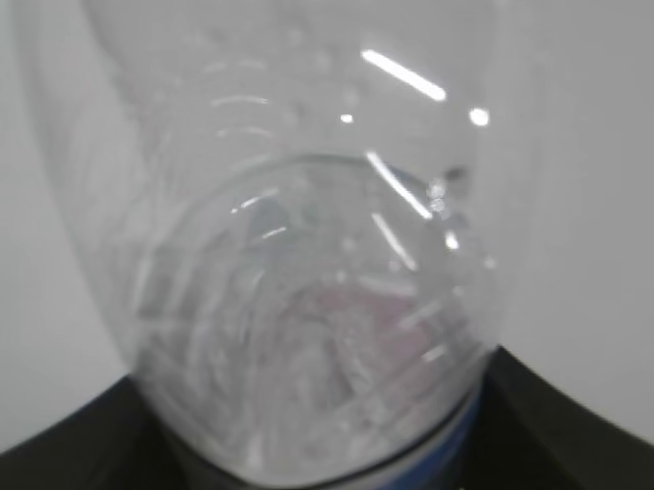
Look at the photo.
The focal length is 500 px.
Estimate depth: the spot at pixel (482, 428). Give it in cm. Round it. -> 9
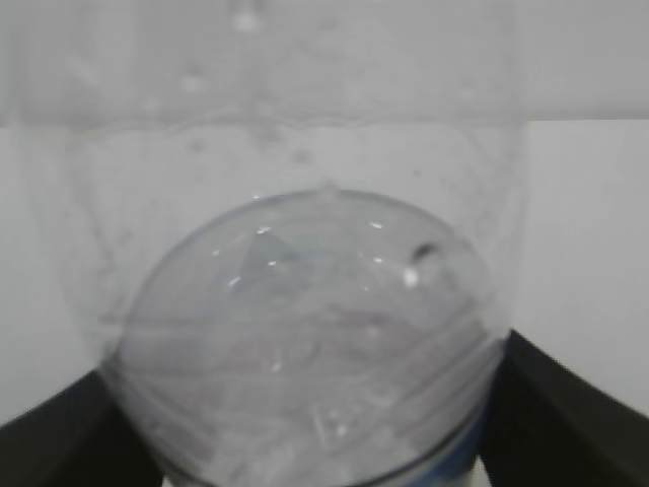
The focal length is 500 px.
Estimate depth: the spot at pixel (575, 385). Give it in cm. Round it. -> 8
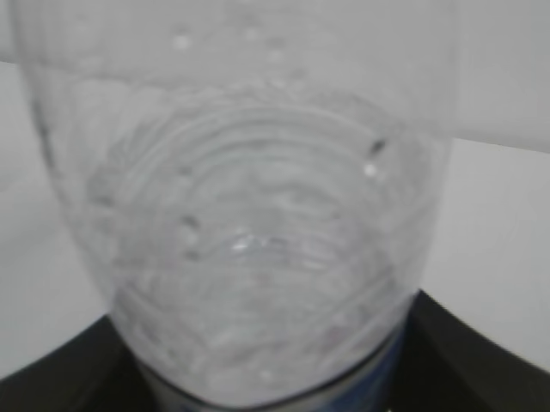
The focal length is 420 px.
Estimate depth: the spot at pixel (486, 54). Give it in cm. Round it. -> 36
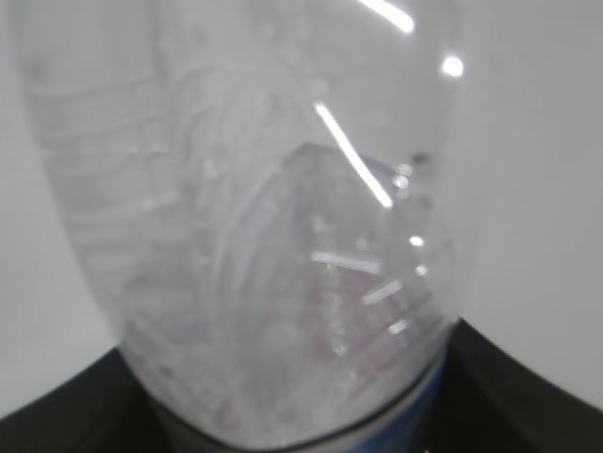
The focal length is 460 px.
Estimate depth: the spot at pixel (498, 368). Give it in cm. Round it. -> 8
